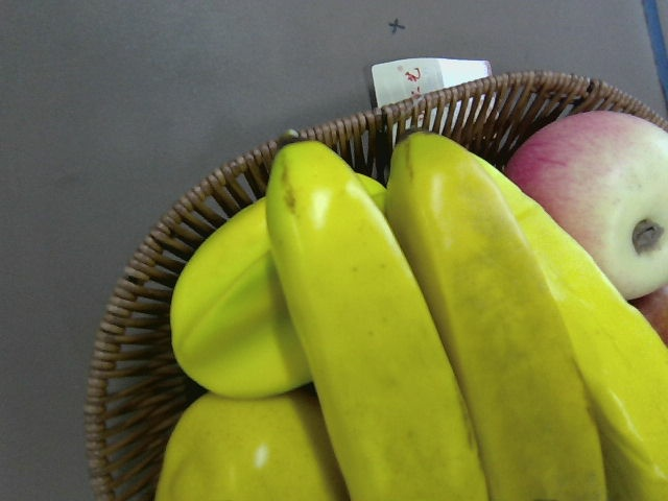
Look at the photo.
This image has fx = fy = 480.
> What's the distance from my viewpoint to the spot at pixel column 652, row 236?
Maybe 0.187 metres.
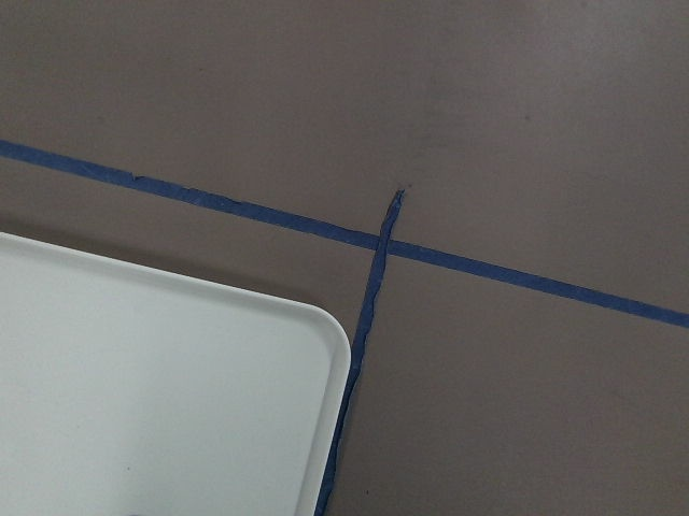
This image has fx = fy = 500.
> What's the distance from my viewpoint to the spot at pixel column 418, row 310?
Maybe 0.341 metres.
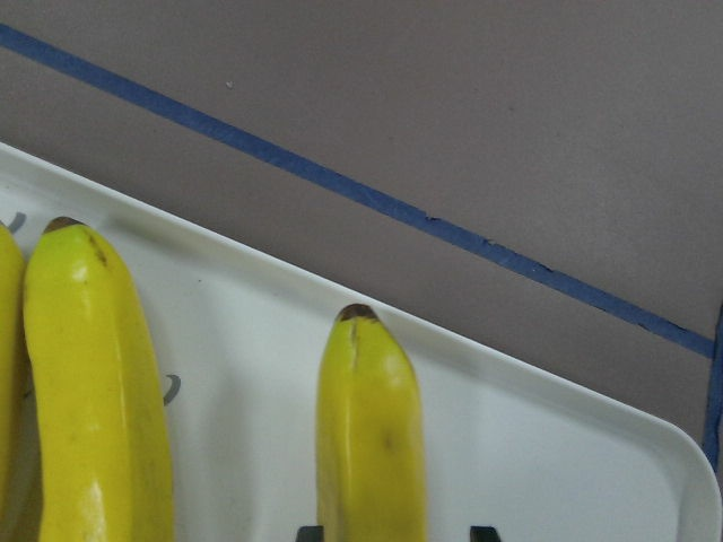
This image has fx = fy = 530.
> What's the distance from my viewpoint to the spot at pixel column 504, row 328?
Maybe 0.240 metres.
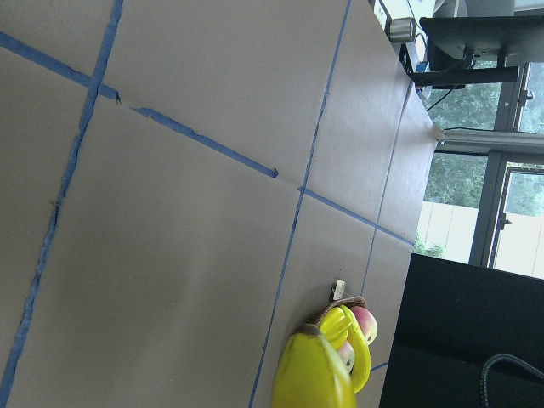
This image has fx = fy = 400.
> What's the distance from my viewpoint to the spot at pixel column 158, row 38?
Maybe 0.396 metres.
